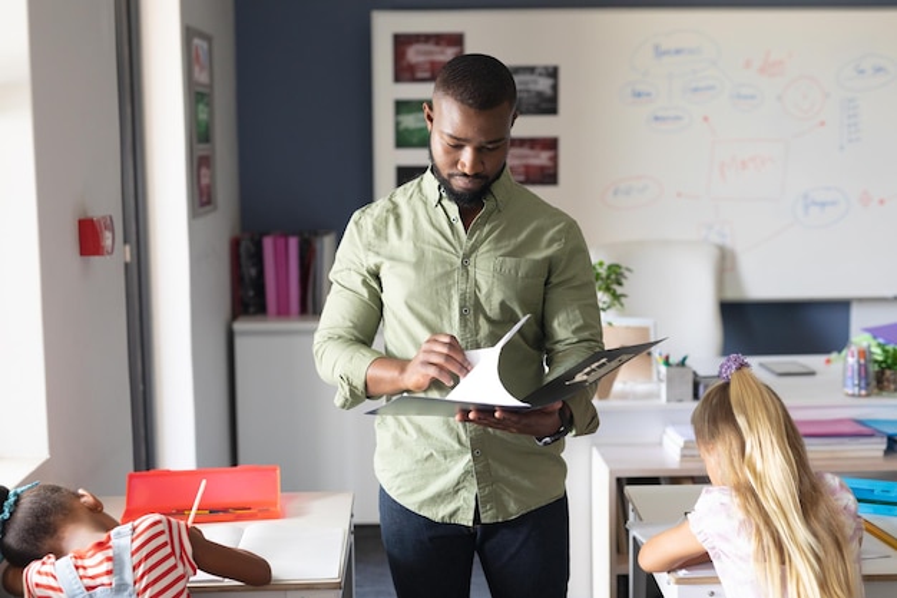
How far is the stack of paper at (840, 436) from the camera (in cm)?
316.4
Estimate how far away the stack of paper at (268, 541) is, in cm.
219.7
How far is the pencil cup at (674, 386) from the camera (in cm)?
334.6
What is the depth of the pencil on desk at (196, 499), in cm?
228.5
